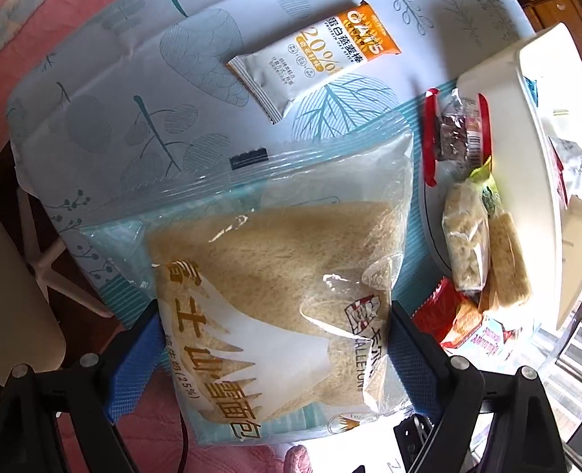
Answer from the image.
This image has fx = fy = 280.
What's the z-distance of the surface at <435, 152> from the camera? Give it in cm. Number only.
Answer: 21.2
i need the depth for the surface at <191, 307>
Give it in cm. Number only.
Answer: 9.0
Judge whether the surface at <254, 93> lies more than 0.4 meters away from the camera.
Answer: No
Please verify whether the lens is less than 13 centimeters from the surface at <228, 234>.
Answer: Yes
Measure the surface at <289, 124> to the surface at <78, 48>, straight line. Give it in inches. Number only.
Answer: 7.5
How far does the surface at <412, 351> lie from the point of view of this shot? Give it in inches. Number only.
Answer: 3.3
